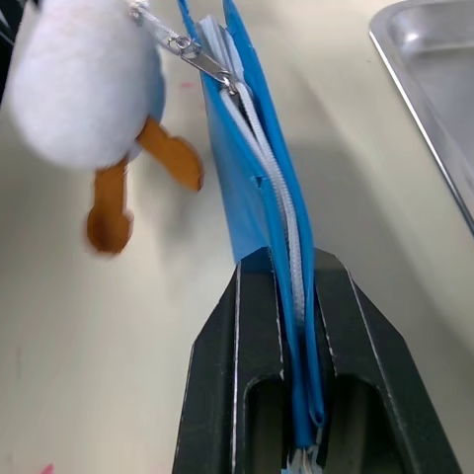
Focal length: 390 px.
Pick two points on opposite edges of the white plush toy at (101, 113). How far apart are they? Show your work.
Physical size ≈ 4.9 cm
Edge pixels: (38, 152), (162, 76)
Size in pixels = √((162 − 38)² + (152 − 76)²) = 145 px
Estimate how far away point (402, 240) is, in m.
0.170
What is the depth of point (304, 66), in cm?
25.3
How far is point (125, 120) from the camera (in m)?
0.126
